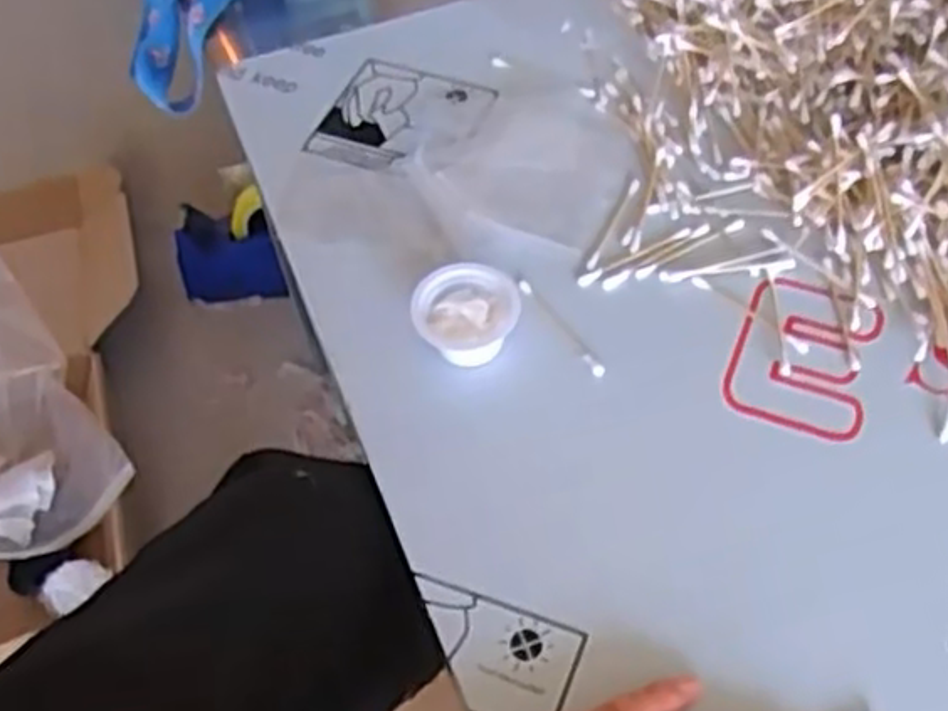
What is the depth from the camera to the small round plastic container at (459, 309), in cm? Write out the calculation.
Edge pixels: (410, 313), (520, 313)
True span across the line of sight: about 5.7 cm
Span in pixels = 520 - 410 = 110 px
Focal length: about 1080 px
Depth = focal length * true span / span in pixels = 1080 * 5.7 / 110 = 56.0 cm
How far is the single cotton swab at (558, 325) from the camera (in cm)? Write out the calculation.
Edge pixels: (521, 279), (604, 376)
True span across the line of sight: about 6.8 cm
Span in pixels = sqrt((604 - 521)^2 + (376 - 279)^2) = 128 px
Depth = focal length * true span / span in pixels = 1080 * 6.8 / 128 = 57.4 cm
